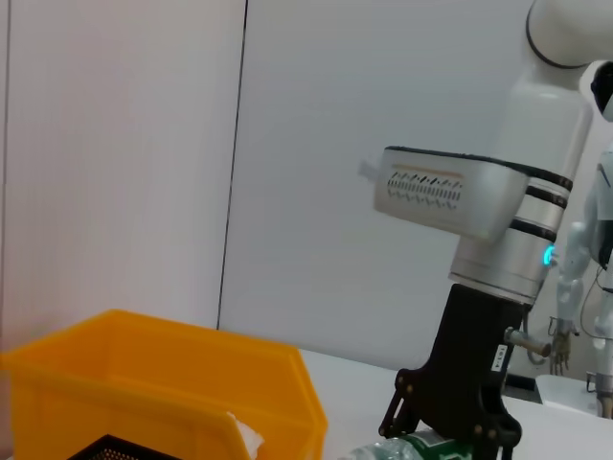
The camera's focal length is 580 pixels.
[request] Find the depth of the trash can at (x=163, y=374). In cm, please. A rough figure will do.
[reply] 51
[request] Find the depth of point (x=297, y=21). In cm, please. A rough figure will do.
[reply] 76
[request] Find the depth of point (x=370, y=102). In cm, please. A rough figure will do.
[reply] 75
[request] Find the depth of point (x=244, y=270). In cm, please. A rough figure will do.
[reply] 82
